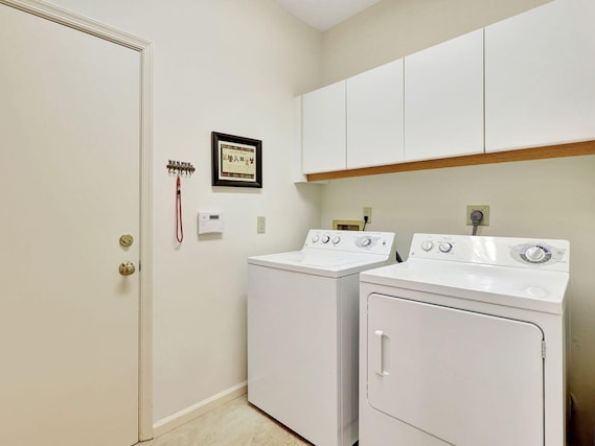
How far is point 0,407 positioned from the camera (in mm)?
1240

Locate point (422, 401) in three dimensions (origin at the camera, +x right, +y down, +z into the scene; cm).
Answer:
(49, 70, 129)

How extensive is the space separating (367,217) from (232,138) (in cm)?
110

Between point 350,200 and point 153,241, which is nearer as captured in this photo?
point 153,241

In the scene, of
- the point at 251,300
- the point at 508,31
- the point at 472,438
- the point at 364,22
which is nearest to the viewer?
the point at 472,438

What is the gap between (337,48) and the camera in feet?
8.31

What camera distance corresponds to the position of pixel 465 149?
1617 millimetres

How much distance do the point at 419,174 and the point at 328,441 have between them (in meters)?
1.60

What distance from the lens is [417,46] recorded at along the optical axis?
6.89 feet

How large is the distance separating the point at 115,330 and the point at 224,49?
1.67 metres

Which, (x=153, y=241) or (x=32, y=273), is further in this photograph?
(x=153, y=241)

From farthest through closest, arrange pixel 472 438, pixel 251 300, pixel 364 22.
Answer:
pixel 364 22 → pixel 251 300 → pixel 472 438

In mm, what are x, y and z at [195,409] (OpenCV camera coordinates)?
(-581, 1058, 1812)

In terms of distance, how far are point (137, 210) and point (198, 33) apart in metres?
1.05

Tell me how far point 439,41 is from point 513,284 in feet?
5.06

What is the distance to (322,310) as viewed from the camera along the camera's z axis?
155 cm

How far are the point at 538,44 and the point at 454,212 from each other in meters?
0.90

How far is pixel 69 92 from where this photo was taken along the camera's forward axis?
1375 millimetres

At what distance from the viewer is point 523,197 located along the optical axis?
1.74 m

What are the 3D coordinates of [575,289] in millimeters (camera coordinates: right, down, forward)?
(1350, 325, 1611)

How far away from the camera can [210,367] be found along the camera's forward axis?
1.91 m

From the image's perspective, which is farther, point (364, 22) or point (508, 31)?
point (364, 22)

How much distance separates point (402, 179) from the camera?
86.4 inches
